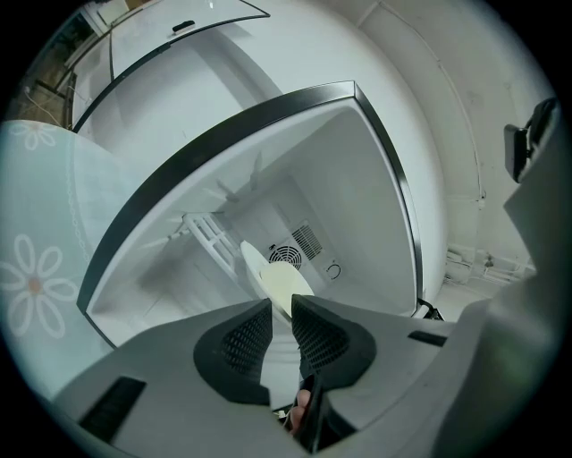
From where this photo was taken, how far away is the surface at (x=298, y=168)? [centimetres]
I'd say 24.8cm.
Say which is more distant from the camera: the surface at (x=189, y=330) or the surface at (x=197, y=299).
The surface at (x=197, y=299) is further away.
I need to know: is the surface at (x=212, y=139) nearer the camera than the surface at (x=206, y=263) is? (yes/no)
Yes
